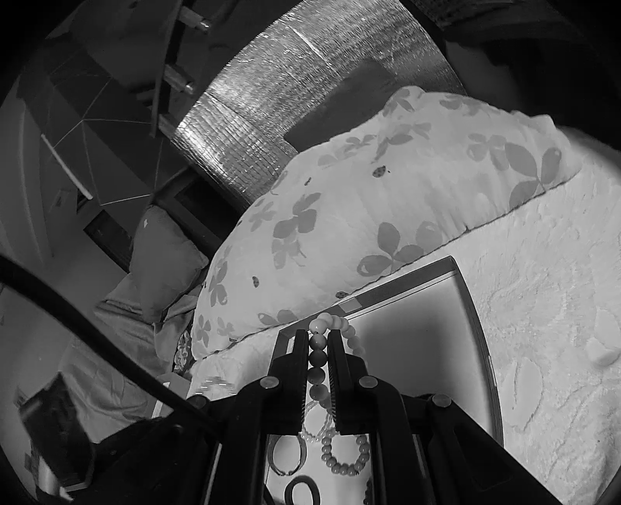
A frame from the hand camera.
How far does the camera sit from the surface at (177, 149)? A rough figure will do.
32 in
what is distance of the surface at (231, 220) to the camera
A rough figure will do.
39 in
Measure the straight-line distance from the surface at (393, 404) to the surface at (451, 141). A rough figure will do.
12 in
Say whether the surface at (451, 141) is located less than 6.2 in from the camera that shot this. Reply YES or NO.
NO
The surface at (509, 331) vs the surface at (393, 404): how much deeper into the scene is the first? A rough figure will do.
4 in
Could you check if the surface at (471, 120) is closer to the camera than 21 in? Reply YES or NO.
YES
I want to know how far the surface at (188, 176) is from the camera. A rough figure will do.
35 in
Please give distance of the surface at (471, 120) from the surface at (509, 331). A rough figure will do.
11 in
